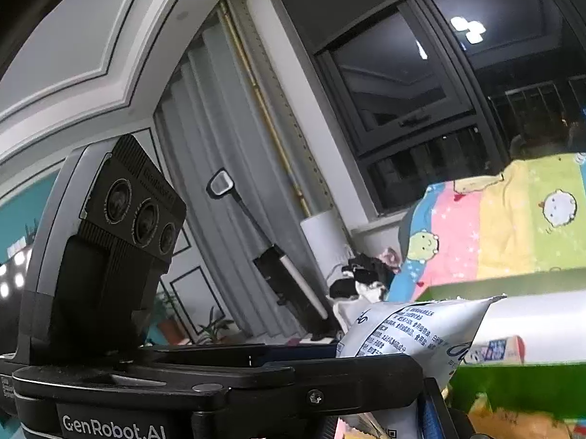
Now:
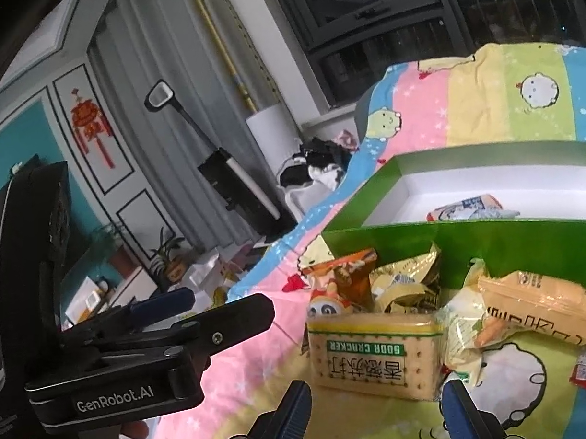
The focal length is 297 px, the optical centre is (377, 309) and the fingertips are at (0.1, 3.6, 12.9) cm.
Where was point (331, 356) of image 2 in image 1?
out of view
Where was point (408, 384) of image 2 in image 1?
out of view
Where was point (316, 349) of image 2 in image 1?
out of view
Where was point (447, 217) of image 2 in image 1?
[469, 359]
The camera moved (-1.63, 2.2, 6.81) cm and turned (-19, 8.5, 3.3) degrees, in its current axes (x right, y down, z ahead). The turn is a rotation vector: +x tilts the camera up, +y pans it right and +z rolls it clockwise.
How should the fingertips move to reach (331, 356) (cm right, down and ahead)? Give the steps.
In image 1: out of view, so can't triangulate
Estimated depth: about 22.0 cm
Right of the camera = (x - centre x) * depth / focal length = (331 - 377) * 22.0 / 297 = -3.4 cm
Down from the camera = (y - centre y) * depth / focal length = (356 - 309) * 22.0 / 297 = 3.5 cm
From the fingertips = (right, down, depth) - fingertips = (-3.4, 3.5, 22.0) - (0.1, 3.6, 12.9) = (-3.5, -0.1, 9.1) cm
Would the fingertips close on that exact spot? no
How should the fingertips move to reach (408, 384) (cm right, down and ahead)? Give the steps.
In image 1: out of view, so can't triangulate
Estimated depth: about 19.6 cm
Right of the camera: about 2.1 cm
Down from the camera: about 5.1 cm
From the fingertips = (right, down, depth) - fingertips = (2.1, 5.1, 19.6) - (0.1, 3.6, 12.9) = (2.0, 1.5, 6.7) cm
Would the fingertips close on that exact spot? no
